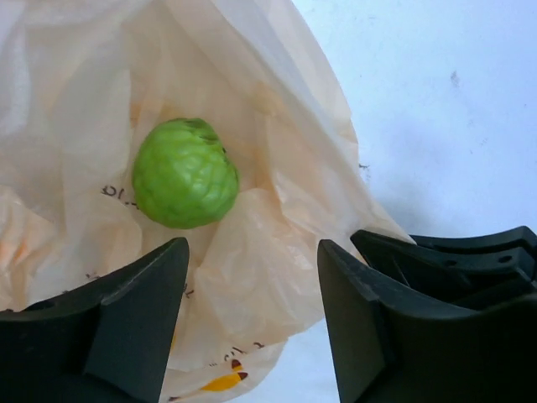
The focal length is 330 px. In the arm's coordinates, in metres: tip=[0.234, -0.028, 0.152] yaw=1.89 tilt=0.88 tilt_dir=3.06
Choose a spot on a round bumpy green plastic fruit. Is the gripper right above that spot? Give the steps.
Round bumpy green plastic fruit: at (185, 172)
Spot straight below the gripper: (209, 222)
Gap right in the picture ≈ -0.018 m
Gap up in the picture ≈ 0.032 m
Picture right, in the arm's axes = (cos(yaw), sin(yaw)) = (cos(1.89), sin(1.89)) = (-0.314, 0.949)
Picture up, in the arm's axes = (-sin(yaw), cos(yaw)) = (-0.949, -0.314)
Move = gap right * picture right + gap up * picture up = -0.018 * (-0.314, 0.949) + 0.032 * (-0.949, -0.314) = (-0.025, -0.027) m
Target = tip + move = (0.234, -0.028) + (-0.025, -0.027) = (0.209, -0.055) m
Length of the move = sqrt((-0.025)^2 + (-0.027)^2) = 0.037 m
Lined up (within 0.02 m)? 0.037 >= 0.02, so no
